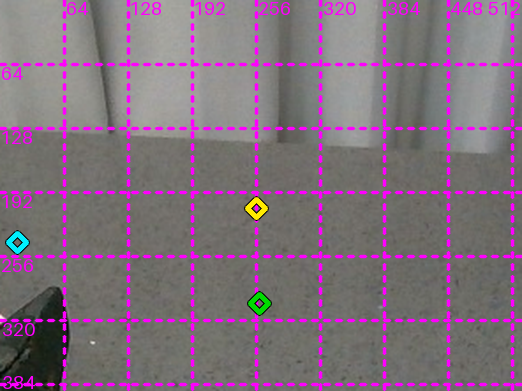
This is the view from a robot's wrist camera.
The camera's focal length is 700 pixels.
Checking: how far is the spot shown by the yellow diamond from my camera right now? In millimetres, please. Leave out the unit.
621

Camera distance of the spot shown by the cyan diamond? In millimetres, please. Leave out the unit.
589

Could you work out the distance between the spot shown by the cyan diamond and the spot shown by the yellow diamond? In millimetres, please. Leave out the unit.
202

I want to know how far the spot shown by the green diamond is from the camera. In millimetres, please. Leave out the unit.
521

